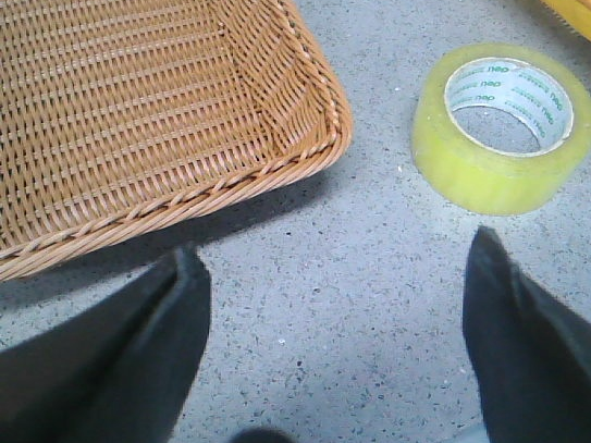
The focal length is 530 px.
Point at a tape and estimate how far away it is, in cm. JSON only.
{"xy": [516, 81], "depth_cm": 37.3}
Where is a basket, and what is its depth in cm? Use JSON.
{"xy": [172, 91], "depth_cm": 37.0}
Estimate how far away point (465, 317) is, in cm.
11.5
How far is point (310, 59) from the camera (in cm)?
32.7
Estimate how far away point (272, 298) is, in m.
0.310
